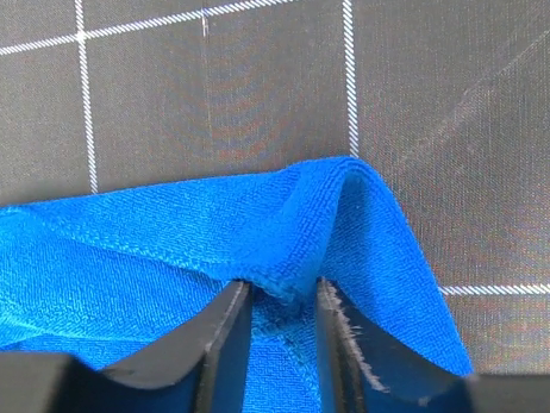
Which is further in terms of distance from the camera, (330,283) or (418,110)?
(418,110)

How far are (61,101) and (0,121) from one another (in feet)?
0.109

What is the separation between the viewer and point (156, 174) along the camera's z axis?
0.188 meters

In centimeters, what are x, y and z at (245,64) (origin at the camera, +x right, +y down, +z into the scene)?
(-1.1, -5.2, 17.6)

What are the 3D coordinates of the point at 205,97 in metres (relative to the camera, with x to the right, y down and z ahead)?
(-0.026, -0.041, 0.181)

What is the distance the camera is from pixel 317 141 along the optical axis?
0.169 metres

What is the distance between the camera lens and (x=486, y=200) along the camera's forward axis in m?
0.153

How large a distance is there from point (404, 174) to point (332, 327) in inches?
3.06

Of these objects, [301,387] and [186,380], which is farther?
[301,387]

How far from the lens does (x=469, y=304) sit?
15.6 cm

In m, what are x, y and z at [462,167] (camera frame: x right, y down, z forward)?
(0.063, -0.013, 0.155)

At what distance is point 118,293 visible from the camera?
17.7cm

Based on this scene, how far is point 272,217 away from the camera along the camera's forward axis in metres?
0.162

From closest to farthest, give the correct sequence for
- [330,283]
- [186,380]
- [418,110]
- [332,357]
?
[186,380] < [332,357] < [330,283] < [418,110]

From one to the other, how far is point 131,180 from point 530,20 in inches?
6.05

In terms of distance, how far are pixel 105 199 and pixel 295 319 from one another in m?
0.090

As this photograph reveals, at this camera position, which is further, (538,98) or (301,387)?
(301,387)

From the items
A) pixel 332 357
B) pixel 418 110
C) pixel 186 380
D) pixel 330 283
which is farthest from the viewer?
pixel 418 110

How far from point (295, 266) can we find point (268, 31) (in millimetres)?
87

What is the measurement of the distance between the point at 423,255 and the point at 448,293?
0.054 feet

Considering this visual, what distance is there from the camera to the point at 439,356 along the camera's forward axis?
149mm

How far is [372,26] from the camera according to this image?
6.40 inches

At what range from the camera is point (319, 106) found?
16.9cm
